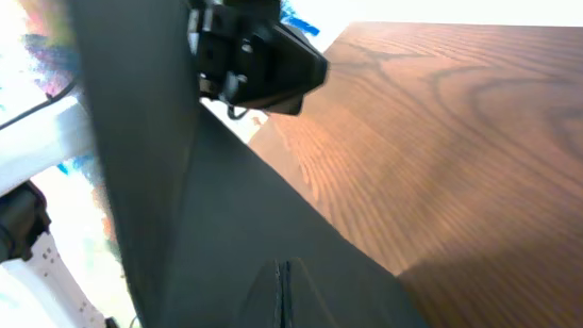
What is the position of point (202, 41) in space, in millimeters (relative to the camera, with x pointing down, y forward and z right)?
(-87, 240, -63)

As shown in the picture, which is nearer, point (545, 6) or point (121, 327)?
point (545, 6)

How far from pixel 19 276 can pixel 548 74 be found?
636mm

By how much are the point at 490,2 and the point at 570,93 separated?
243 millimetres

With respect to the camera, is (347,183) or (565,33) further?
(347,183)

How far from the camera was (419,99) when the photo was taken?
50.2 cm

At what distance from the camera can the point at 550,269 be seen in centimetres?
26.0

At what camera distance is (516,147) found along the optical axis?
1.110ft

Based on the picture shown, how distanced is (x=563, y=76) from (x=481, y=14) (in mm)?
208

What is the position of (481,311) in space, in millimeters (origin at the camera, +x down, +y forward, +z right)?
(117, 279, 150)

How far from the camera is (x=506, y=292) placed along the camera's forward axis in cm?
27.3

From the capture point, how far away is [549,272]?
10.23 inches

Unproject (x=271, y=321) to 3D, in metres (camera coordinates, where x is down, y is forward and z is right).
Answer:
(0.029, 0.065, -0.004)

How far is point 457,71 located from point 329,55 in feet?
1.62

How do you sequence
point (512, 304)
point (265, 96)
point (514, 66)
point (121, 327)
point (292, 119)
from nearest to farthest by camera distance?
1. point (265, 96)
2. point (512, 304)
3. point (514, 66)
4. point (121, 327)
5. point (292, 119)

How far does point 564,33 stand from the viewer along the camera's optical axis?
37.4 cm

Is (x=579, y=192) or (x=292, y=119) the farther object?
(x=292, y=119)

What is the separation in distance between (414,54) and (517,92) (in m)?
0.24

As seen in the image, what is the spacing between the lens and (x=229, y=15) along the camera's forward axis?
0.24m

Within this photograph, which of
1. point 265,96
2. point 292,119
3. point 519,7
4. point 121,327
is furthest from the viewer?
point 292,119

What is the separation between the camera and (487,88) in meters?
0.41

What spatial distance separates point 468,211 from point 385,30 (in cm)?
51.7

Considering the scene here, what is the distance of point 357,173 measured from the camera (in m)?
0.52
